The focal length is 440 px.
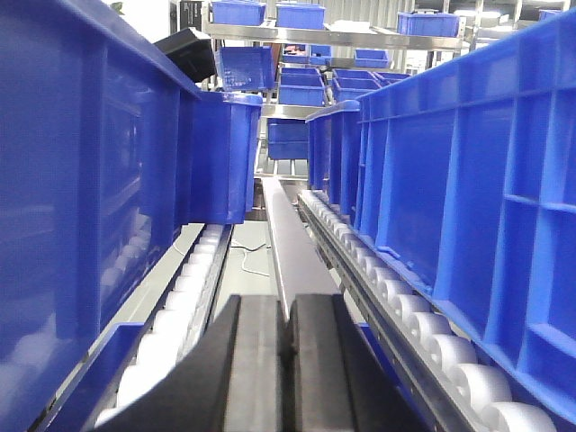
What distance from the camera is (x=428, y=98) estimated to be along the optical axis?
327 mm

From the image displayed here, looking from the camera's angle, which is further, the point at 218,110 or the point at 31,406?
the point at 218,110

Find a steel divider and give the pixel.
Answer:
(288, 244)

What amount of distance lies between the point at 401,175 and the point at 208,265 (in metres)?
0.218

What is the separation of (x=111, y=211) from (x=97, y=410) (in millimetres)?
110

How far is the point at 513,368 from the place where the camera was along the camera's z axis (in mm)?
212

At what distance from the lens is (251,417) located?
0.223 feet

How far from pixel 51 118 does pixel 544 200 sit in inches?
8.15

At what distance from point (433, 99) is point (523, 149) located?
12.0 cm

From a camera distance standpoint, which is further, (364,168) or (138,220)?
(364,168)

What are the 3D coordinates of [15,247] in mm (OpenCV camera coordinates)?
(-96, 18, 164)

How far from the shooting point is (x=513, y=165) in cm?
21.4

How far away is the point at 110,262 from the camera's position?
0.846ft

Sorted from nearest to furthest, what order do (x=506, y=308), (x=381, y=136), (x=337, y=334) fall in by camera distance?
(x=337, y=334)
(x=506, y=308)
(x=381, y=136)

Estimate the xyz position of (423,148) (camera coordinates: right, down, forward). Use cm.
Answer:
(11.1, -3.7, 34.0)

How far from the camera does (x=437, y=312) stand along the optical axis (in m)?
0.332

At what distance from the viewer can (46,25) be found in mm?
148

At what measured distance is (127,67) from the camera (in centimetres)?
23.1
